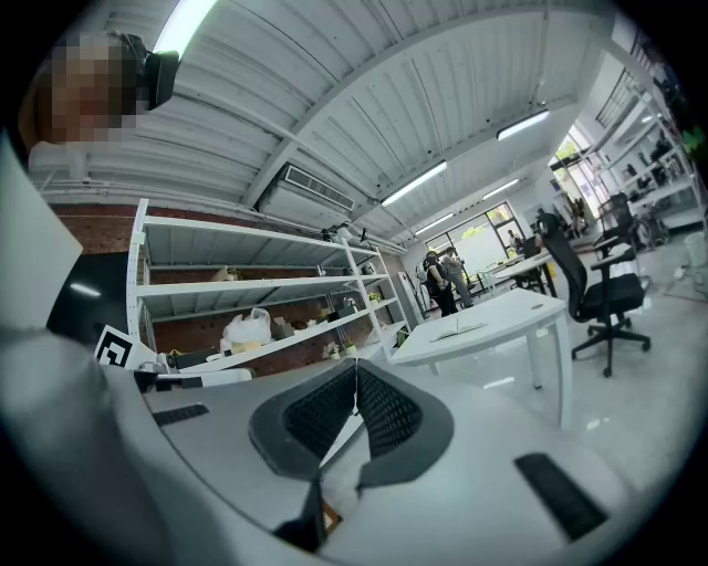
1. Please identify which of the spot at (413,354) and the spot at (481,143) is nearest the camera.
spot at (413,354)
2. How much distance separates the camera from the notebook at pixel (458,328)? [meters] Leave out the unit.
0.75
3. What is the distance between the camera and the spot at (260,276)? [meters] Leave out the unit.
1.74
